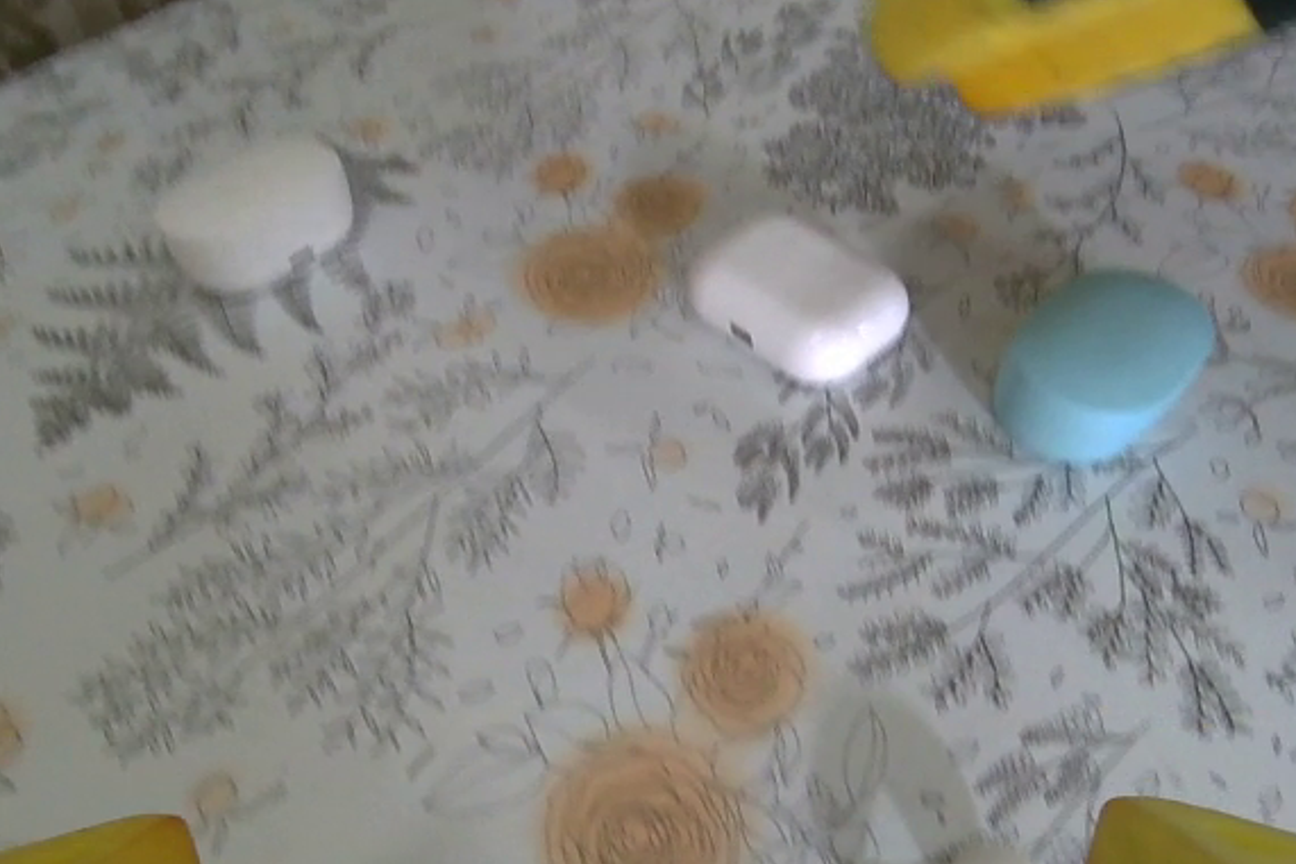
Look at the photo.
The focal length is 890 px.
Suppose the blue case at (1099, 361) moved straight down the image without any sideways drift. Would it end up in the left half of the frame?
no
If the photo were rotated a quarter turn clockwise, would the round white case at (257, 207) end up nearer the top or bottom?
top
